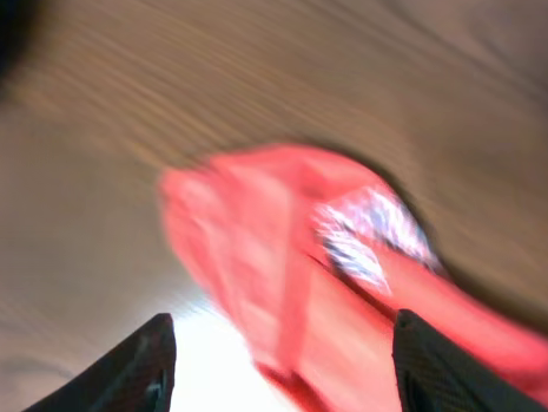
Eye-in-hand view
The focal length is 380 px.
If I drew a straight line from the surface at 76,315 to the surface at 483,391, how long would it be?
360 mm.
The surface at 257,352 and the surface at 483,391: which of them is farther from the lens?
The surface at 257,352.
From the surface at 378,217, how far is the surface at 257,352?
145 mm.
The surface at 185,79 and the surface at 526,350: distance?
358 mm.
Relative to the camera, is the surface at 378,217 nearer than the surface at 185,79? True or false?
True.
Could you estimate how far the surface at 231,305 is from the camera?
319 mm.
